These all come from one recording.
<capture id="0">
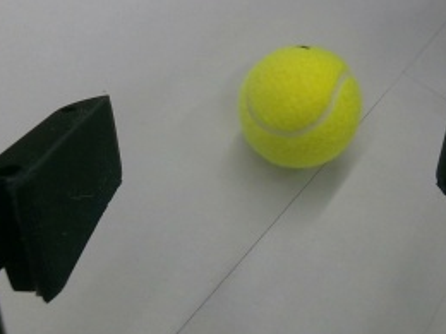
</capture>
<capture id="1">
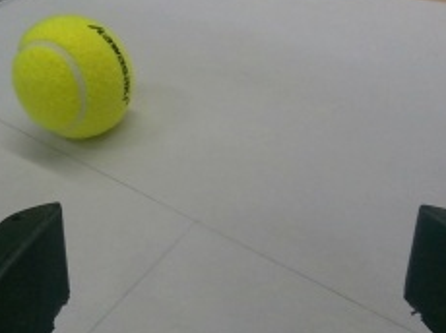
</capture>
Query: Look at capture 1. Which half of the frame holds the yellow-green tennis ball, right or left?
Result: Left
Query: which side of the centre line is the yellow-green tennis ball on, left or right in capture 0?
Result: Right
